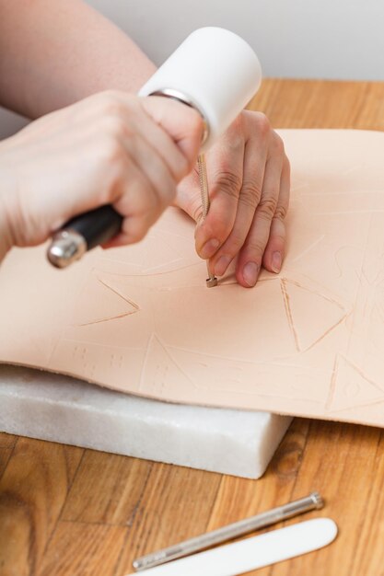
Tip to tip, the metal stylus tool at pixel column 230, row 531 measures about 10.5 centimetres.
